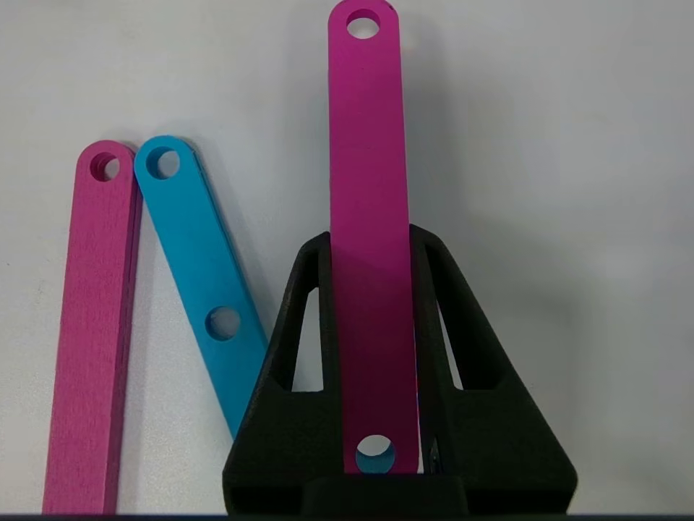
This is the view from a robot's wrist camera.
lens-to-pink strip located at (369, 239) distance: 12 cm
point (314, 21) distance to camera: 15 cm
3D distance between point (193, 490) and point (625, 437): 13 cm
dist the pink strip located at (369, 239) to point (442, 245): 2 cm
